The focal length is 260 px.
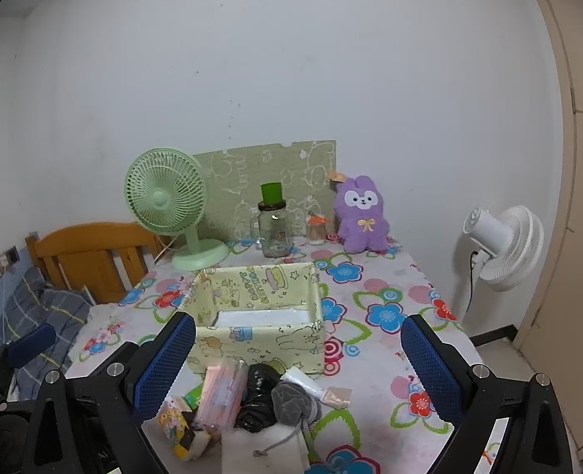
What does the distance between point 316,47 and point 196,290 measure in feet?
2.24

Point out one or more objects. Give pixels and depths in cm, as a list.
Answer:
- grey drawstring pouch (294, 401): 22.7 cm
- cartoon tissue pack (173, 420): 21.3 cm
- white floor fan (503, 246): 57.1 cm
- white cloth (259, 461): 17.8 cm
- pink mask pack (223, 393): 25.4 cm
- black plastic bag (258, 399): 25.0 cm

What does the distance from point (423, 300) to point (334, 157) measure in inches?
18.11

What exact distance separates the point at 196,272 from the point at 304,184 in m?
0.39

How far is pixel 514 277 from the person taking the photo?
515mm

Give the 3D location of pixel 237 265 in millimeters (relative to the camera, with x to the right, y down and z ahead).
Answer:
(-137, 73, 639)

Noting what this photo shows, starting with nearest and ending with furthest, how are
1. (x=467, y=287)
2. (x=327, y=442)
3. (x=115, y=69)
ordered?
(x=327, y=442) → (x=115, y=69) → (x=467, y=287)

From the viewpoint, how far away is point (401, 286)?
484 mm

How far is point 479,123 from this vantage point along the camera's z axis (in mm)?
623

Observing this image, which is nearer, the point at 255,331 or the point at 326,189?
the point at 255,331

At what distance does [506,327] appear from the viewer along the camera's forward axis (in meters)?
0.97

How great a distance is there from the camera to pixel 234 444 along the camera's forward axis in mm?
198

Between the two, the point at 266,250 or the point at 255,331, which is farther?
the point at 266,250

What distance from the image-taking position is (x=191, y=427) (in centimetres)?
20.1

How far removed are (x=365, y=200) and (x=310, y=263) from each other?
1.044ft

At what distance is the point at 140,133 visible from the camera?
666 millimetres

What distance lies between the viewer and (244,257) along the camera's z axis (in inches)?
26.83

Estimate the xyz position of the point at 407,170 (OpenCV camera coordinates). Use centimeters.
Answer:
(35.2, -20.3, 70.3)
